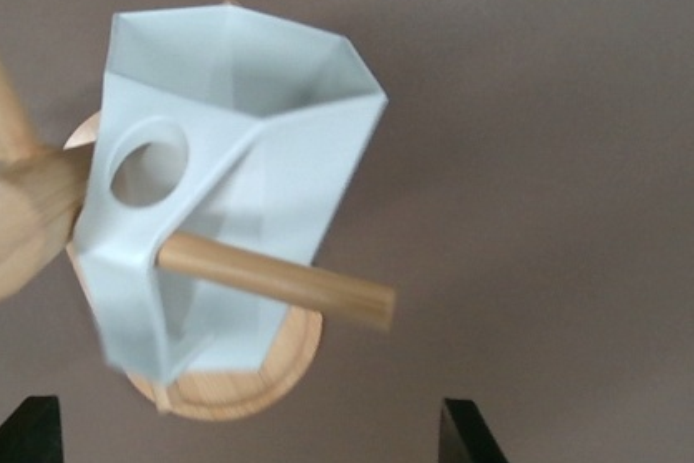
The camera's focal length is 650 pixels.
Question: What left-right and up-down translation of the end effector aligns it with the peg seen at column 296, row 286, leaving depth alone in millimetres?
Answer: 12 millimeters right, 44 millimeters up

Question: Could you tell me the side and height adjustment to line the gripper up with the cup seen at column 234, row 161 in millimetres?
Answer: 3 millimeters left, 71 millimeters up

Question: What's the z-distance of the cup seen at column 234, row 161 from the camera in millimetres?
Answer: 153 millimeters

